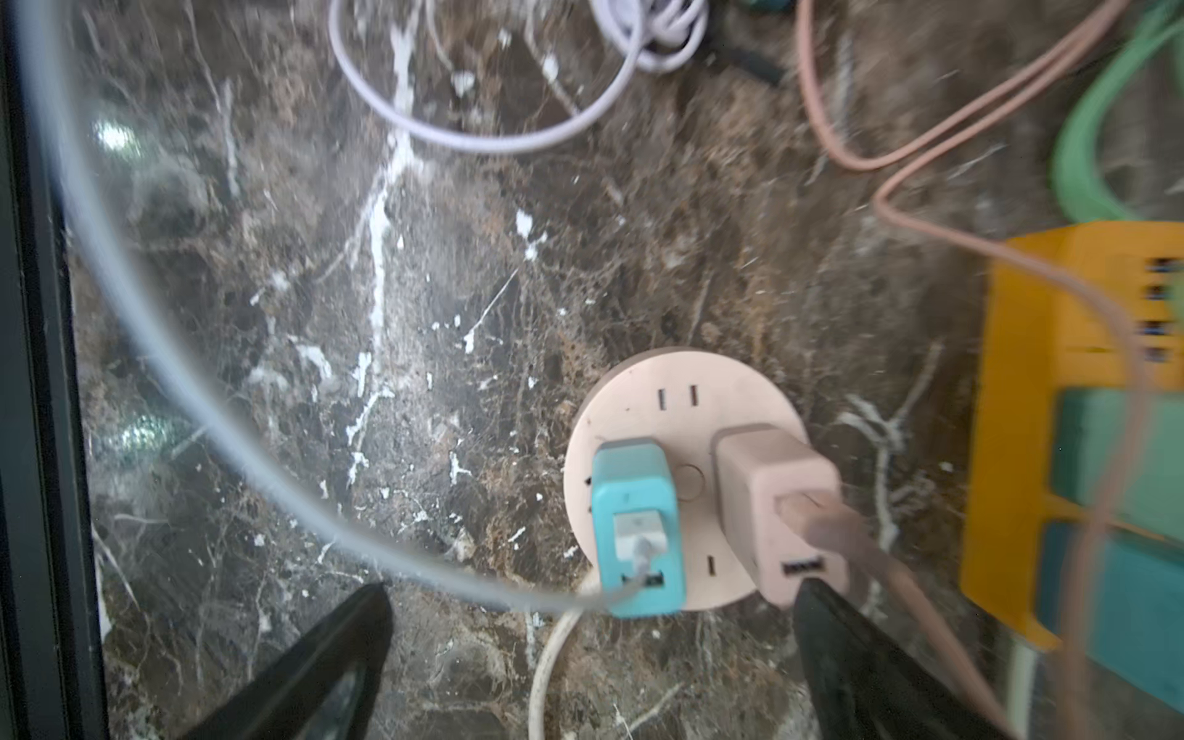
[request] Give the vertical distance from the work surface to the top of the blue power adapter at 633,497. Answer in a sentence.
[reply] Measured up from the work surface, the highest point of the blue power adapter at 633,497 is at 0.084 m.
